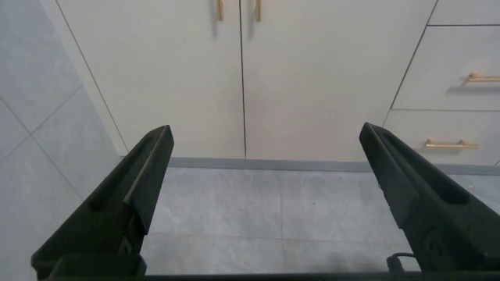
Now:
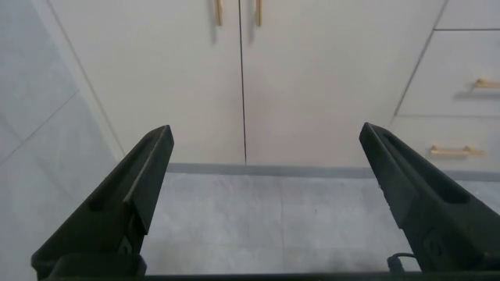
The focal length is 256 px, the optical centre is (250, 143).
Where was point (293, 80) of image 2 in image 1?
[292, 75]
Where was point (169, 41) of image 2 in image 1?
[172, 37]
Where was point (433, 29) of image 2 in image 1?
[427, 25]
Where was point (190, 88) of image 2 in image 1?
[191, 83]
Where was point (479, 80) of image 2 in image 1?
[471, 75]
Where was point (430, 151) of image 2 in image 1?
[425, 145]
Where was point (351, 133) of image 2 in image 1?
[349, 131]
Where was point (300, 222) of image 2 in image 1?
[299, 215]
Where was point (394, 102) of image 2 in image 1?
[390, 97]
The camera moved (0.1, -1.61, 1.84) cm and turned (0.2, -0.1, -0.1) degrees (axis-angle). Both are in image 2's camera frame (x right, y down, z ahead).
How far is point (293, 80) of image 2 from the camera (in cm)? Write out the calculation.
Same point in image 1: (292, 75)
Lens distortion: small
With the camera's turn undone = (292, 75) rotated by (-0.2, 0.1, 0.1) degrees = (293, 76)
Shift in y = 76 - 80 = -4 px, too small to triangulate
Depth by eye ≈ 64.7 cm
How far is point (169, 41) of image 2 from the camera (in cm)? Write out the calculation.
Same point in image 1: (172, 37)
Lens distortion: small
With the camera's turn undone = (172, 37) rotated by (-0.2, 0.1, 0.1) degrees = (173, 38)
Shift in x = 173 - 169 = 4 px, too small to triangulate
Depth by eye ≈ 58.6 cm
